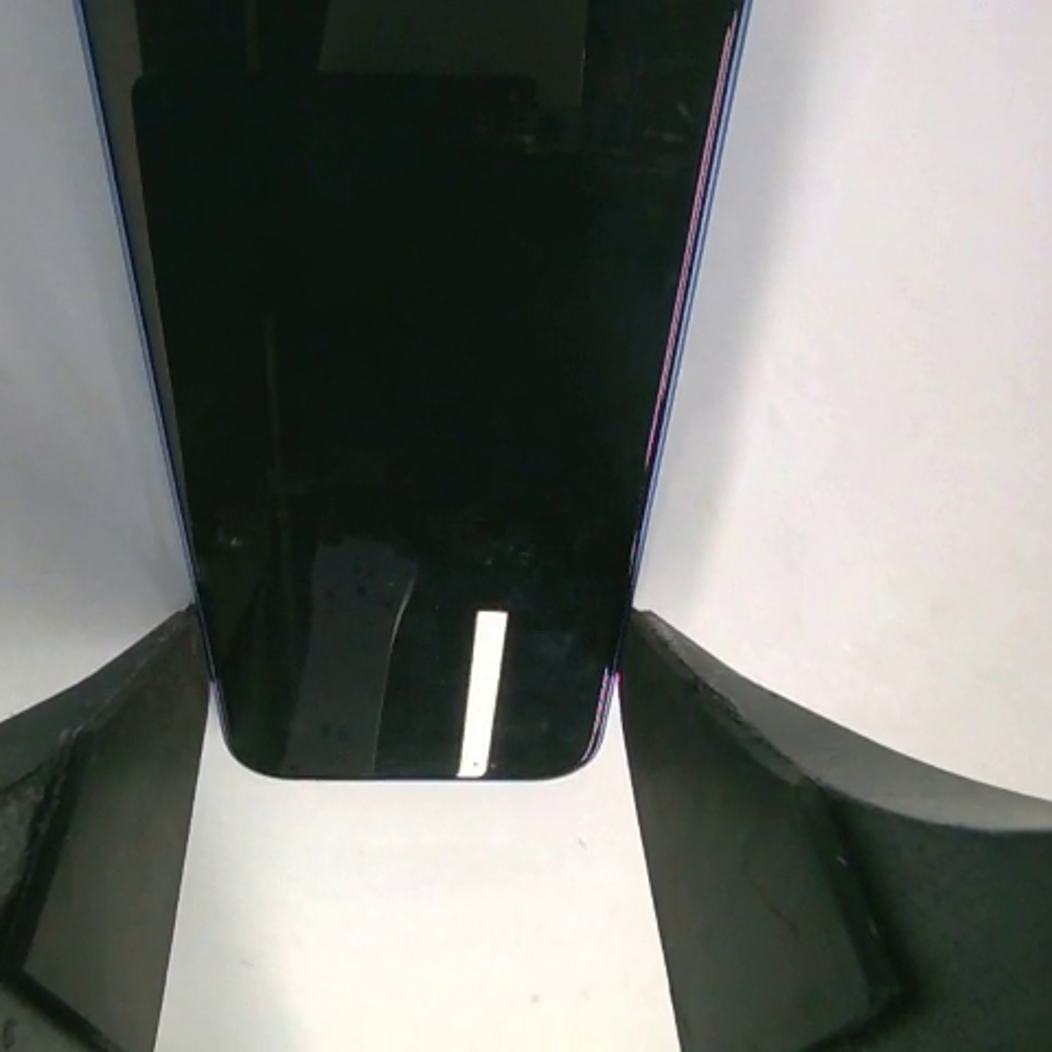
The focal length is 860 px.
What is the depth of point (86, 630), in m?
0.151
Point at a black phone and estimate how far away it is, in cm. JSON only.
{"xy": [424, 213], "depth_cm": 10.0}
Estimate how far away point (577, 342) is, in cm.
11.2
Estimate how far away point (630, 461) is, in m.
0.124
